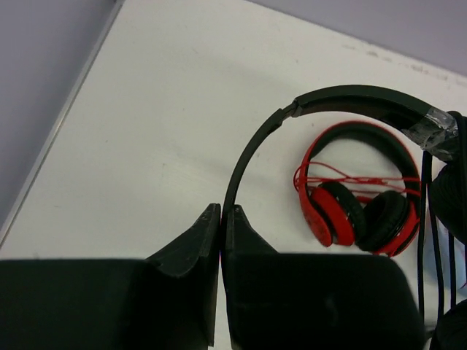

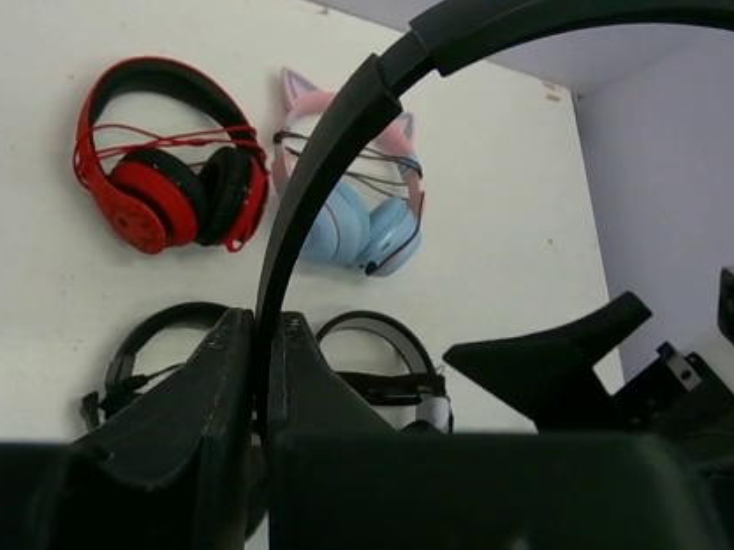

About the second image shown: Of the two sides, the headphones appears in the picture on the left.
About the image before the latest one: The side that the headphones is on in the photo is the right.
